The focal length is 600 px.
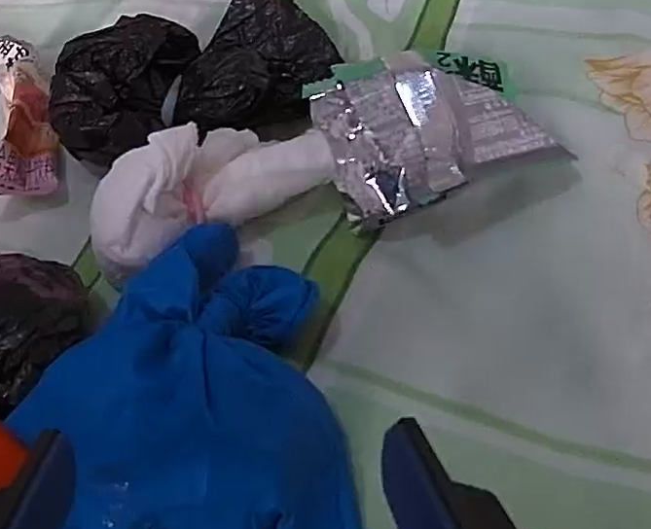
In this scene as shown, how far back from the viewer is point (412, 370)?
0.162m

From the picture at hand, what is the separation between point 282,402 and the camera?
139 millimetres

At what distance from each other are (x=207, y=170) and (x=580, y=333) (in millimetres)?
124

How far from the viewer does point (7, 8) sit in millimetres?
350

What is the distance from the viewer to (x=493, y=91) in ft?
0.602

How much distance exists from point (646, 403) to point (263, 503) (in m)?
0.103

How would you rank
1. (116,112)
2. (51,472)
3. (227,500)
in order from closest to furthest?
(51,472) < (227,500) < (116,112)

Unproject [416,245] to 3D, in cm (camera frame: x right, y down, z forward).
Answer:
(2.9, -0.6, 18.9)

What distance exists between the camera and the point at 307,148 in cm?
19.5

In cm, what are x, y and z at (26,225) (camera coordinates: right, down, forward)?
(-12.3, -1.7, 22.6)

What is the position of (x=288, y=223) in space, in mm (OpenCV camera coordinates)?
(-12, -14, 203)

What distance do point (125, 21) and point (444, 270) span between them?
0.176 meters

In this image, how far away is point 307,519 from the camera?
5.18 inches

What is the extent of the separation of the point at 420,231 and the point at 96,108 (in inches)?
5.07

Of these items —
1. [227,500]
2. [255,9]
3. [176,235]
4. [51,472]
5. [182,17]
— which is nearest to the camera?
[51,472]

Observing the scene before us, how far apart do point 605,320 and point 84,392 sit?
143mm

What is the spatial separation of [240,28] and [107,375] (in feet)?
0.577

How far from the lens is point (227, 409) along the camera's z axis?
0.434 ft

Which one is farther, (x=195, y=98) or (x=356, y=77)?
(x=195, y=98)

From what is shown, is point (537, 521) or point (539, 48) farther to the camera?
point (539, 48)

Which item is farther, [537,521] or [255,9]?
[255,9]

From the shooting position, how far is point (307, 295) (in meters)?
0.166

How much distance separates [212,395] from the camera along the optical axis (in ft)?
0.440
